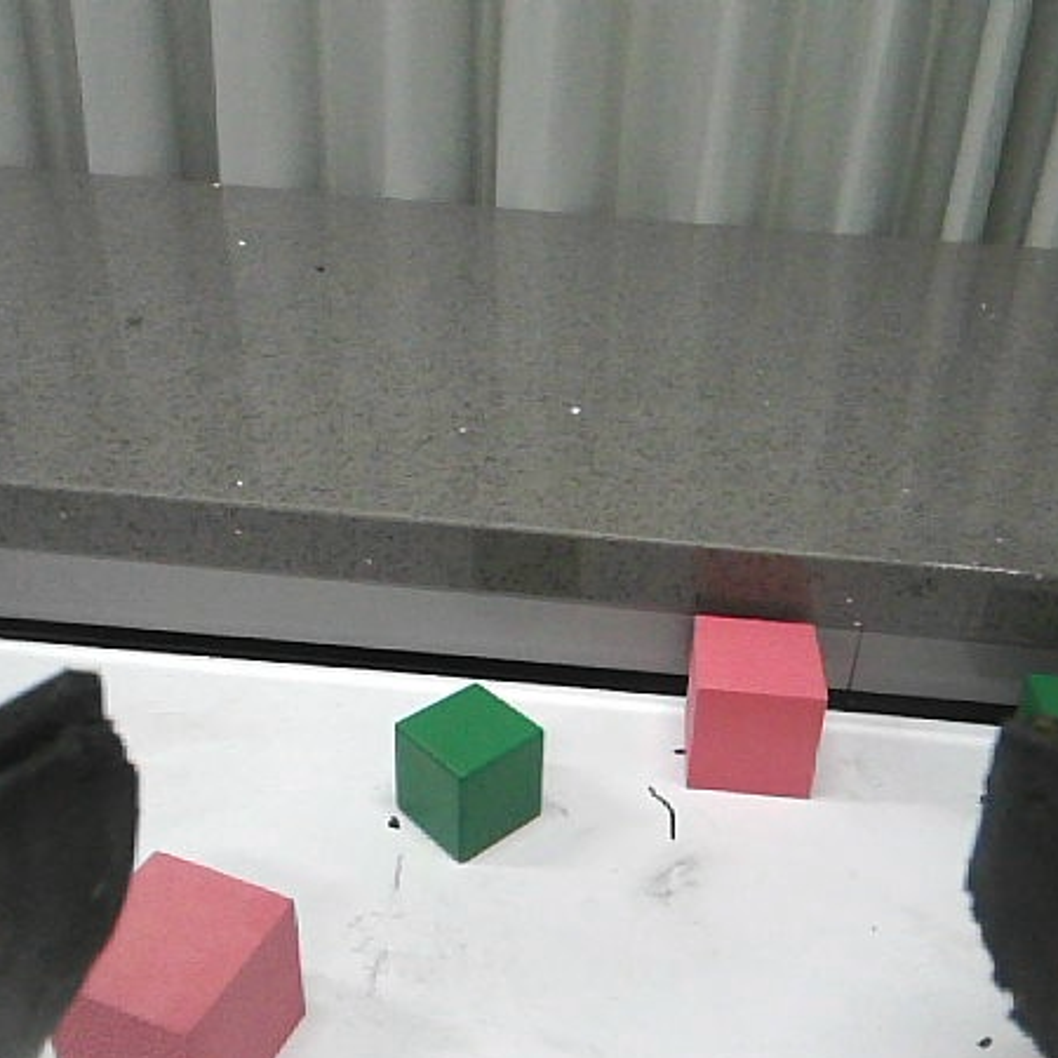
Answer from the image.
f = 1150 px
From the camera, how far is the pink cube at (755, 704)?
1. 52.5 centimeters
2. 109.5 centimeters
1

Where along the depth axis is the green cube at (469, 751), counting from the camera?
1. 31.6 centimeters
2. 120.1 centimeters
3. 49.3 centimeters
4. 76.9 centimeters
3

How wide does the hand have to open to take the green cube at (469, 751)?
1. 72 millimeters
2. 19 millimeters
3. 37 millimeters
1

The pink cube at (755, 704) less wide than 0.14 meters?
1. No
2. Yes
2

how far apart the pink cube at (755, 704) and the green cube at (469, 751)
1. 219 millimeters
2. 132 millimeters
2

